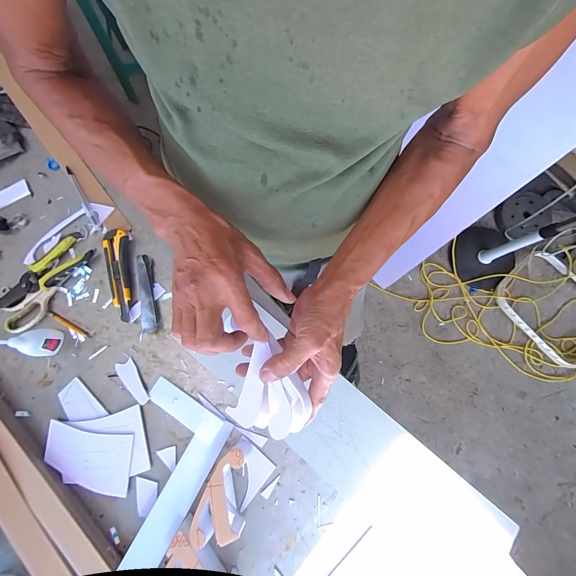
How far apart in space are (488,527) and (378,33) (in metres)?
0.632

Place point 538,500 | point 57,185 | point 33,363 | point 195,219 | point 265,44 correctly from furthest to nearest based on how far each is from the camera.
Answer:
1. point 538,500
2. point 57,185
3. point 33,363
4. point 195,219
5. point 265,44

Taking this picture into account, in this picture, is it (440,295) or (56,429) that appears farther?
(440,295)

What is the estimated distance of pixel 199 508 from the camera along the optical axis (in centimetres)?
42.2

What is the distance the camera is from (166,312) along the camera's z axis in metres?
0.515

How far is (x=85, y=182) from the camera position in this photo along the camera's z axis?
0.558 meters

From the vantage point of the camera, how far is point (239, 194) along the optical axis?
30.2 cm

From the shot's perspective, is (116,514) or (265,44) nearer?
(265,44)

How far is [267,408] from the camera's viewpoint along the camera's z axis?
30.1 centimetres

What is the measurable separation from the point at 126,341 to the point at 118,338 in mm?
16

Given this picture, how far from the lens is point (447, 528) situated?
442 mm

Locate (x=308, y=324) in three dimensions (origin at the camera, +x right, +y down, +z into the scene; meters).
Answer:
(0.020, 0.036, 0.287)

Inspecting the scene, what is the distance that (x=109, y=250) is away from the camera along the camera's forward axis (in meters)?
0.518

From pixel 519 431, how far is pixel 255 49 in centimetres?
155.1

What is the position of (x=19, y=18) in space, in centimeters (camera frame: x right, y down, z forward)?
(-22.0, -22.1, 24.0)

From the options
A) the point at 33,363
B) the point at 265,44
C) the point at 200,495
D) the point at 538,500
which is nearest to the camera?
the point at 265,44

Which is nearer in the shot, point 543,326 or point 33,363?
point 33,363

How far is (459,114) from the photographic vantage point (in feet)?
0.917

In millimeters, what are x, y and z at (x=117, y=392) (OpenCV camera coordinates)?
(-287, 175, 491)

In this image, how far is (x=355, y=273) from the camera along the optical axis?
31.1 cm

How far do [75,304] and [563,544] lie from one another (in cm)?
179.3

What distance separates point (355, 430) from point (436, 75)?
46.1cm

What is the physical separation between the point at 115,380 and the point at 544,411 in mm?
1536
